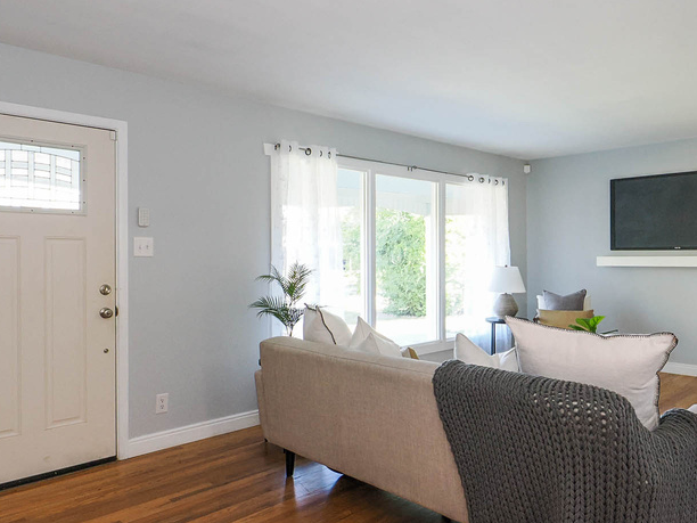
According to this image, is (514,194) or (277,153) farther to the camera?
(514,194)

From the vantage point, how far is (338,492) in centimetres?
304

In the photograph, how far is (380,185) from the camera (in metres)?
5.27

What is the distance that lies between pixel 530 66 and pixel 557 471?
2.48 m

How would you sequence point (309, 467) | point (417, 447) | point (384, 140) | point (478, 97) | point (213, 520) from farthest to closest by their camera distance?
point (384, 140) → point (478, 97) → point (309, 467) → point (213, 520) → point (417, 447)

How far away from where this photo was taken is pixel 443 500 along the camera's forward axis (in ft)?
7.50

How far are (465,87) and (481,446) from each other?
2.60 meters

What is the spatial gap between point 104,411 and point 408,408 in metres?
2.16

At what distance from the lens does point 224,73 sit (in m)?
3.67

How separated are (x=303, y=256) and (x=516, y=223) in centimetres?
322

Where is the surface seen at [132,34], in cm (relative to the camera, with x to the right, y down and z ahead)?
(-111, -118, 306)

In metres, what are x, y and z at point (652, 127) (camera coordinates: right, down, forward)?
(2.72, -1.20, 5.00)

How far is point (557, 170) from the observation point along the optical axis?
6.59 metres

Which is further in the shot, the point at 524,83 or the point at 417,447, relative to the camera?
the point at 524,83

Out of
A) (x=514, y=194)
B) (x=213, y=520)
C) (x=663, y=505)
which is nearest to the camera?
(x=663, y=505)

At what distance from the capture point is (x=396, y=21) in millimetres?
2799

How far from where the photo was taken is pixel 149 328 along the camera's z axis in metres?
3.79

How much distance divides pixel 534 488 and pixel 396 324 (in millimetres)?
3600

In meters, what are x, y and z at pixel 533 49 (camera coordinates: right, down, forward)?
(1.03, -1.18, 3.14)

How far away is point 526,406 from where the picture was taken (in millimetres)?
1889

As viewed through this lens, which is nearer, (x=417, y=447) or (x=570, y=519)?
(x=570, y=519)

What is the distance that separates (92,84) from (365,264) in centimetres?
256

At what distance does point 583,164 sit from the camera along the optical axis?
6.34 metres
